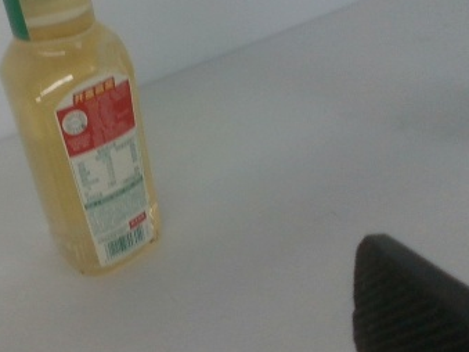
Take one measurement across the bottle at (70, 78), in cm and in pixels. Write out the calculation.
Real size ~ 6.3 cm
Edge pixels: (9, 99), (128, 60)
Size in the image = sqrt((128 - 9)**2 + (99 - 60)**2) = 125 px
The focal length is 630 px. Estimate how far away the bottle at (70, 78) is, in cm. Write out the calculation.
Distance = focal length * real size / size in the image = 630 * 6.3 / 125 = 31.8 cm
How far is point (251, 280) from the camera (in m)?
0.352
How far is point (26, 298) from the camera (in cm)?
36.6
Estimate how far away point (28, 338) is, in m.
0.342
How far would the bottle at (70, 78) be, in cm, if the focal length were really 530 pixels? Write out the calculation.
Distance = focal length * real size / size in the image = 530 * 6.3 / 125 = 26.7 cm
